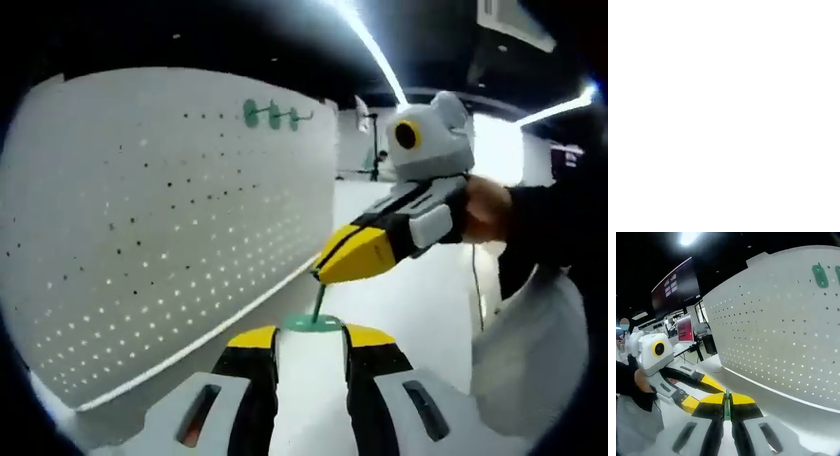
Operator: Estimate depth: point (x=709, y=387). Measure in millimetres. Write numbers in words.
Robot: One hundred sixty-two millimetres
Operator: Let me know the depth of point (x=741, y=344). Measure in millimetres. Write numbers in words.
Robot: Three hundred thirty millimetres
Operator: Is point (x=681, y=380) nearer the camera than point (x=699, y=318) is? Yes or no?
Robot: Yes
